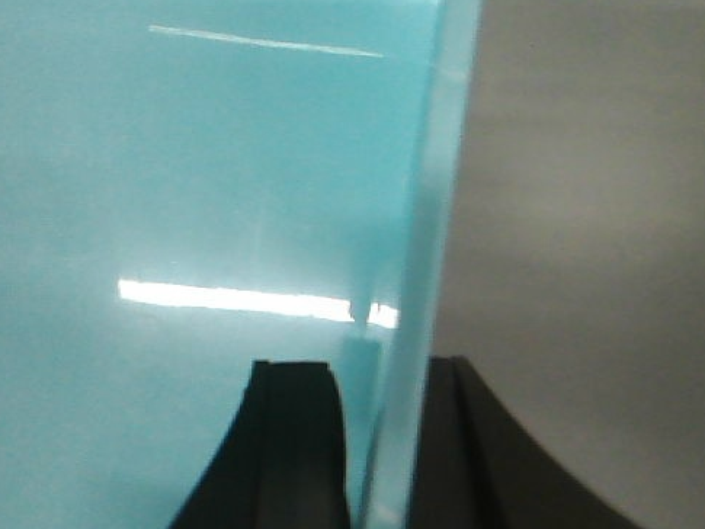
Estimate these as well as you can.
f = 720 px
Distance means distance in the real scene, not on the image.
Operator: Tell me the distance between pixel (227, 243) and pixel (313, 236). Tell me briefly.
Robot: Straight-line distance, pixel (227, 243) to pixel (313, 236): 22mm.
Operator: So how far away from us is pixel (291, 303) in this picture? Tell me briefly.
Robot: From the viewpoint of this photo, pixel (291, 303) is 178mm away.
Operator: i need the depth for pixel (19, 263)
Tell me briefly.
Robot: Looking through the camera, pixel (19, 263) is about 185mm away.
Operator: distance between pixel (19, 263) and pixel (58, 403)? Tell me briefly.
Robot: Pixel (19, 263) and pixel (58, 403) are 37mm apart.
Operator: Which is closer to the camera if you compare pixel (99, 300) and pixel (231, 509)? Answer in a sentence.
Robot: Pixel (99, 300) and pixel (231, 509) differ in depth, and the closer of them is pixel (231, 509).
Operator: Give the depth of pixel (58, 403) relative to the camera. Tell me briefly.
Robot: Pixel (58, 403) sits 178mm from the camera.
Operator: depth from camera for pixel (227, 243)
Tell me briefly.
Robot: The distance from the camera to pixel (227, 243) is 182mm.
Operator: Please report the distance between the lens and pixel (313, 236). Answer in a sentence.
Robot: From where the picture was taken, pixel (313, 236) is about 181mm away.
